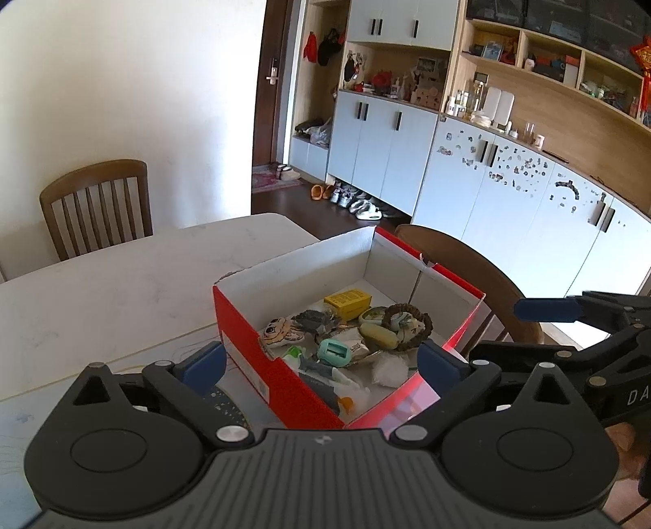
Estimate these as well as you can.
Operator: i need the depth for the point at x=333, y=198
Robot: 2.56 metres
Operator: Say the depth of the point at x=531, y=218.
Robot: 1.42 metres
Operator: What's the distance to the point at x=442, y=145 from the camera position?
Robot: 1.72 metres
